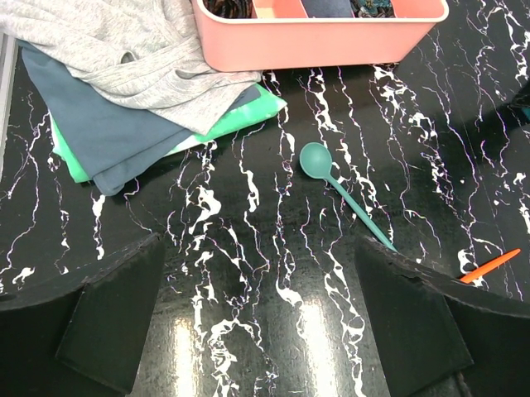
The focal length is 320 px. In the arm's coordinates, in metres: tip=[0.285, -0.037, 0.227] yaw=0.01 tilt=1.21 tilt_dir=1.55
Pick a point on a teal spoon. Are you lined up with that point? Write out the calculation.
Teal spoon: at (315, 157)
Going straight down, the gripper lands at: (249, 284)
Offset right in the picture ~ 0.077 m
Offset up in the picture ~ 0.150 m
Picture right, in the arm's axes = (cos(yaw), sin(yaw)) = (cos(0.01), sin(0.01)) = (1.000, 0.010)
Picture up, in the arm's axes = (-sin(yaw), cos(yaw)) = (-0.010, 1.000)
Move = offset right * picture right + offset up * picture up = 0.077 * (1.000, 0.010) + 0.150 * (-0.010, 1.000) = (0.075, 0.151) m
Target = tip + move = (0.285, -0.037) + (0.075, 0.151) = (0.360, 0.114) m
Distance to move = sqrt(0.075**2 + 0.151**2) = 0.169 m
Lined up (within 0.02 m)? 0.169 >= 0.02, so no
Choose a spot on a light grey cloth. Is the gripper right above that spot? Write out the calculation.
Light grey cloth: at (135, 49)
Going straight down, the gripper lands at: (249, 284)
Offset right in the picture ~ -0.143 m
Offset up in the picture ~ 0.263 m
Picture right, in the arm's axes = (cos(yaw), sin(yaw)) = (cos(0.01), sin(0.01)) = (1.000, 0.010)
Picture up, in the arm's axes = (-sin(yaw), cos(yaw)) = (-0.010, 1.000)
Move = offset right * picture right + offset up * picture up = -0.143 * (1.000, 0.010) + 0.263 * (-0.010, 1.000) = (-0.146, 0.262) m
Target = tip + move = (0.285, -0.037) + (-0.146, 0.262) = (0.139, 0.225) m
Distance to move = sqrt((-0.146)**2 + 0.262**2) = 0.300 m
Lined up (within 0.02 m)? 0.300 >= 0.02, so no
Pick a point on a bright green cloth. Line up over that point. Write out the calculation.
Bright green cloth: at (263, 107)
Going straight down, the gripper lands at: (249, 284)
Offset right in the picture ~ 0.011 m
Offset up in the picture ~ 0.208 m
Picture right, in the arm's axes = (cos(yaw), sin(yaw)) = (cos(0.01), sin(0.01)) = (1.000, 0.010)
Picture up, in the arm's axes = (-sin(yaw), cos(yaw)) = (-0.010, 1.000)
Move = offset right * picture right + offset up * picture up = 0.011 * (1.000, 0.010) + 0.208 * (-0.010, 1.000) = (0.009, 0.208) m
Target = tip + move = (0.285, -0.037) + (0.009, 0.208) = (0.294, 0.171) m
Distance to move = sqrt(0.009**2 + 0.208**2) = 0.208 m
Lined up already (within 0.02 m)? 0.208 >= 0.02, so no
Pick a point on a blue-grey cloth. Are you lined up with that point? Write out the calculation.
Blue-grey cloth: at (117, 141)
Going straight down, the gripper lands at: (249, 284)
Offset right in the picture ~ -0.150 m
Offset up in the picture ~ 0.147 m
Picture right, in the arm's axes = (cos(yaw), sin(yaw)) = (cos(0.01), sin(0.01)) = (1.000, 0.010)
Picture up, in the arm's axes = (-sin(yaw), cos(yaw)) = (-0.010, 1.000)
Move = offset right * picture right + offset up * picture up = -0.150 * (1.000, 0.010) + 0.147 * (-0.010, 1.000) = (-0.151, 0.145) m
Target = tip + move = (0.285, -0.037) + (-0.151, 0.145) = (0.134, 0.108) m
Distance to move = sqrt((-0.151)**2 + 0.145**2) = 0.209 m
Lined up (within 0.02 m)? 0.209 >= 0.02, so no
